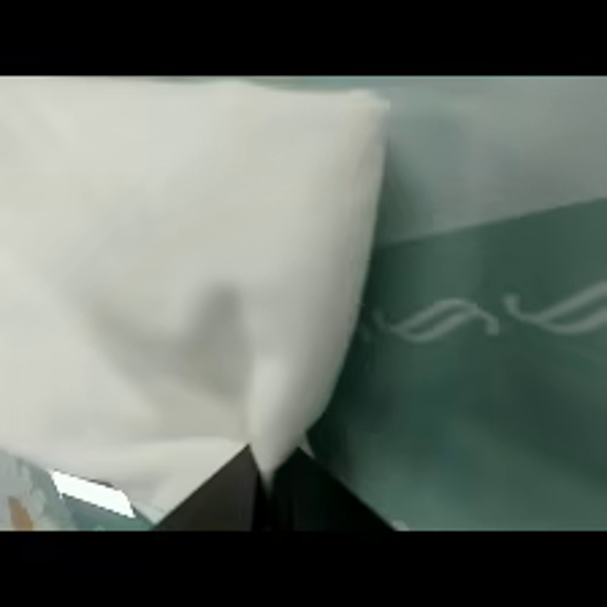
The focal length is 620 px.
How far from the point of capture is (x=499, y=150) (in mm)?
133

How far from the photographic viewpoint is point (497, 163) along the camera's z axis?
0.439 ft
